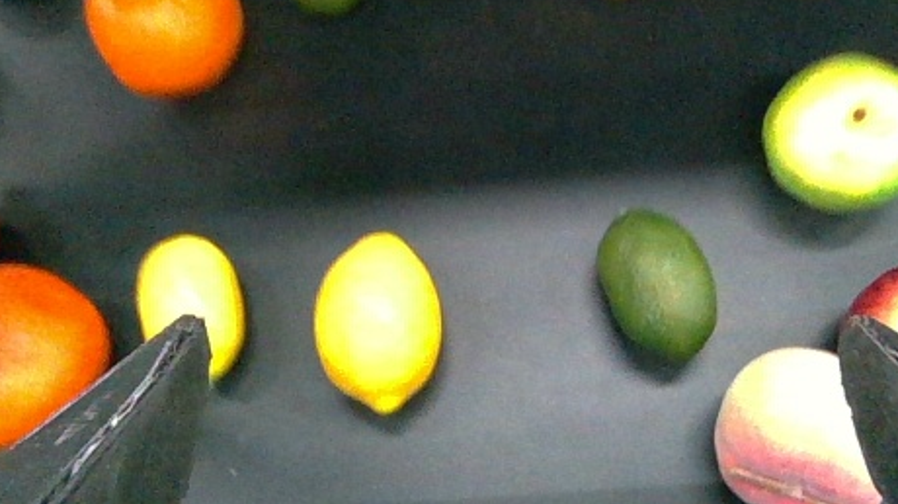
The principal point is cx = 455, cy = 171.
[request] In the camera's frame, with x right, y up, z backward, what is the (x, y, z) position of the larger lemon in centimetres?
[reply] (-3.9, -7.3, -38.7)
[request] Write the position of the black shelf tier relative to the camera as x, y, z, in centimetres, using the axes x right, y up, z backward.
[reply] (3.8, 1.7, -48.7)
